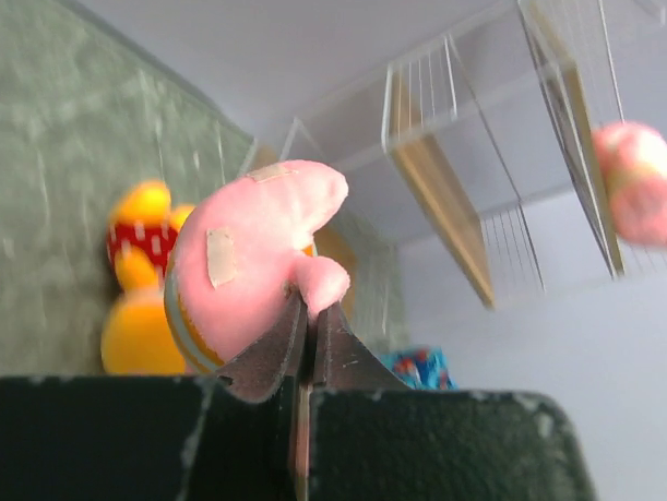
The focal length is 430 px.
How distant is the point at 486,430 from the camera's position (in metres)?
0.03

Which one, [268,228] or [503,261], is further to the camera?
[503,261]

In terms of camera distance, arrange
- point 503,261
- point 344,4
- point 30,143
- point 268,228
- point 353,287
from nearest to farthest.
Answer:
point 268,228
point 30,143
point 344,4
point 353,287
point 503,261

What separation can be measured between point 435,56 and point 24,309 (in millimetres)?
542

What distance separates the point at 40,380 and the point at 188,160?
0.54 meters

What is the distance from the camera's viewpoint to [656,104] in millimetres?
707

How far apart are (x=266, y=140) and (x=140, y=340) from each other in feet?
1.36

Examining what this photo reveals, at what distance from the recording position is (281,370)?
8.1 centimetres

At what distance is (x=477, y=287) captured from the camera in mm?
564

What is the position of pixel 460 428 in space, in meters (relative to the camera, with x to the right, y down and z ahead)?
(0.009, 0.013, 0.032)

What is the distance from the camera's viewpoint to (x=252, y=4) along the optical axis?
491mm

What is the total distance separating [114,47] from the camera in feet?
1.60

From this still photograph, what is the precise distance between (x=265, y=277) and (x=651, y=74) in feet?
2.54

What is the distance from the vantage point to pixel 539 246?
35.44 inches

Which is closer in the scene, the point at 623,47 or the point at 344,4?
the point at 344,4

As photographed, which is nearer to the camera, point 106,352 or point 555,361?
point 106,352

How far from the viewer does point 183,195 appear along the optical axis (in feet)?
1.68

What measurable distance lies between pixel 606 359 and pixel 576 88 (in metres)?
0.61

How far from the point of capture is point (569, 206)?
88.9cm

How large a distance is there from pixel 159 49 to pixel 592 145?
19.94 inches

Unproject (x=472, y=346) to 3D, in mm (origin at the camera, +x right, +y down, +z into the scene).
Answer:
(300, 207, 917)

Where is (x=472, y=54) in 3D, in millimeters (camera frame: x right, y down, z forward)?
(190, -269, 581)

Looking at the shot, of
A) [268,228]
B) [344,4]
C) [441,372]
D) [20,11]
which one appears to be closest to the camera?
[268,228]
